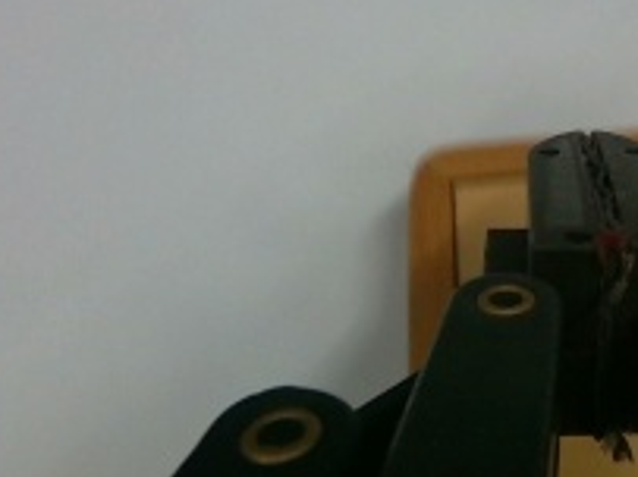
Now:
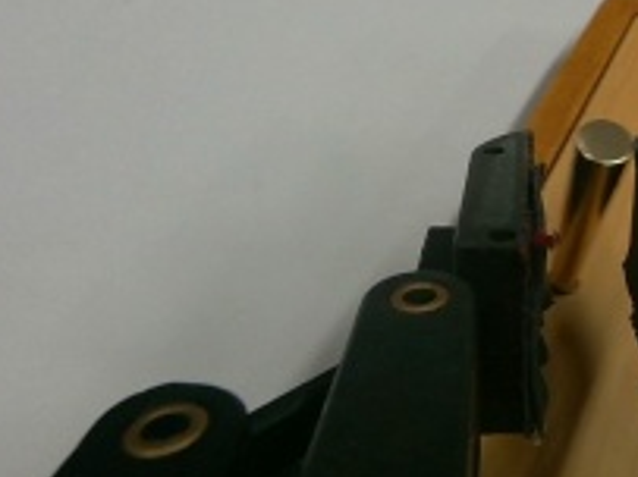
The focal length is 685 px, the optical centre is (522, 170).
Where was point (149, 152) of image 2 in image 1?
hidden
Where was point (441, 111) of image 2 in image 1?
out of view
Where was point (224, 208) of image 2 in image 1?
out of view
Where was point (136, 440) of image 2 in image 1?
on the gripper
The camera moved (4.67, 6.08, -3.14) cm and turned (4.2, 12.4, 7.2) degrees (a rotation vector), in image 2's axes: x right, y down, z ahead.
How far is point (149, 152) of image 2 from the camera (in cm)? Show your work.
In image 1: hidden, so can't triangulate
Depth ≈ 15.8 cm
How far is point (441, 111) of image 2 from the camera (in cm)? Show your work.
In image 1: out of view, so can't triangulate
Depth ≈ 17.4 cm
